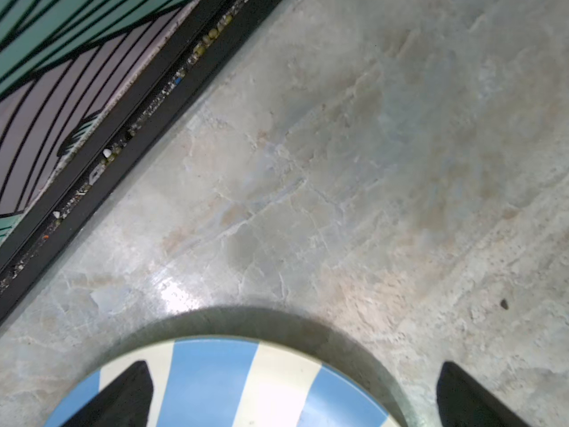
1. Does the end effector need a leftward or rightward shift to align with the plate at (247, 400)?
Left
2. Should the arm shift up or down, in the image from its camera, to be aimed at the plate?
Down
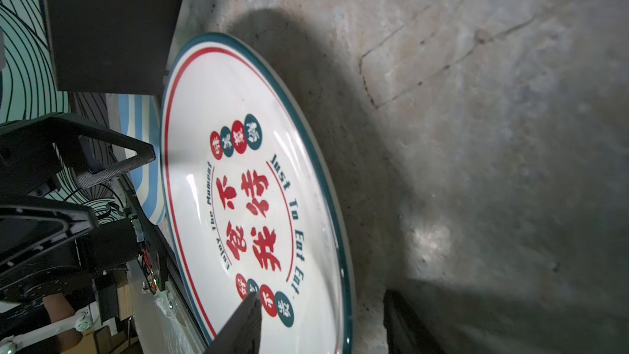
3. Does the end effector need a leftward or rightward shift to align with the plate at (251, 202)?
Left
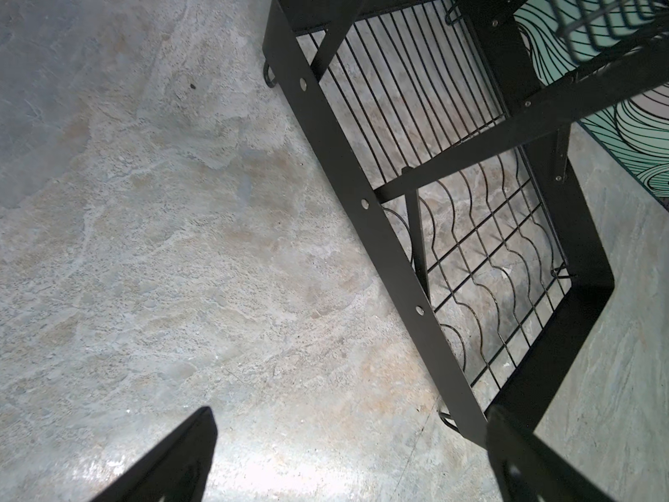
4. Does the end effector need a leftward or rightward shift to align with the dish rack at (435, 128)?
Right
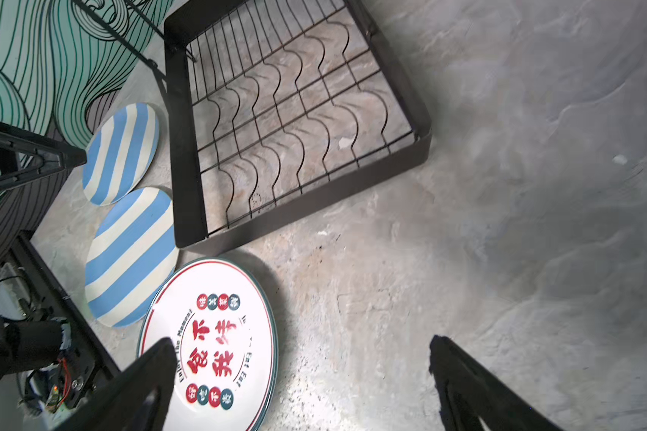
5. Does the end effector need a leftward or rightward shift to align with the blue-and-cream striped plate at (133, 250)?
Left
